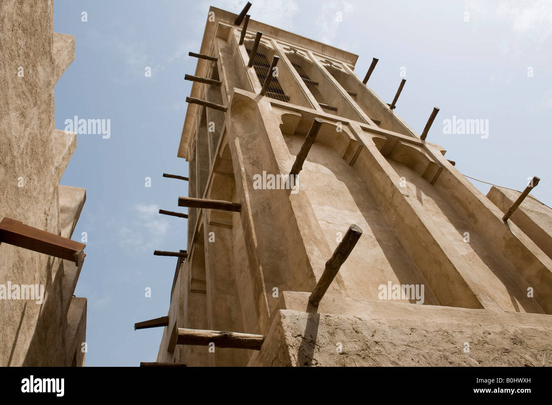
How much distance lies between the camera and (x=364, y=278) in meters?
5.61

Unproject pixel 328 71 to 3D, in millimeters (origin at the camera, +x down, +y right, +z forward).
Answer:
(-5134, 2045, 14711)

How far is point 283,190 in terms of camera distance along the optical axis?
212 inches

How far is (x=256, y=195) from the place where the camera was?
5.91 meters

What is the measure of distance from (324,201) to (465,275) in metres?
2.62

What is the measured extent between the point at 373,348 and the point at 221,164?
692cm

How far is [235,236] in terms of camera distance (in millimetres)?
8227

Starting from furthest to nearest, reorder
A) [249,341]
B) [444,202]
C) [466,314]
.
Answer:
[444,202] > [466,314] > [249,341]

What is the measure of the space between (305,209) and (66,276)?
4.65m

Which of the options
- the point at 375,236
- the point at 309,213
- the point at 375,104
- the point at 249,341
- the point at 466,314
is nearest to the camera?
the point at 249,341

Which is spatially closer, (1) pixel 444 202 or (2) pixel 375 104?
(1) pixel 444 202

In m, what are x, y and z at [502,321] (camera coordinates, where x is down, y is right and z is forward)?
(1.27, 2.41, 4.02)

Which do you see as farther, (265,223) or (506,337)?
(265,223)

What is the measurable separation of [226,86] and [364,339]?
8.01 metres

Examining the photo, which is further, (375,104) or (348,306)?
(375,104)

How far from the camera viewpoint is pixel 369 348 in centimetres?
311

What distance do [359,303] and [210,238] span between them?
537cm

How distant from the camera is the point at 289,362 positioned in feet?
9.12

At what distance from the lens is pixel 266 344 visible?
322 cm

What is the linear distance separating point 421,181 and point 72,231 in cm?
737

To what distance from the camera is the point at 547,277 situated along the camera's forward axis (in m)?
5.95

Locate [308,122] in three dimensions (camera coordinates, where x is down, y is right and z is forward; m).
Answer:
(-1.85, 0.76, 8.70)

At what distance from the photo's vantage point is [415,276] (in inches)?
233
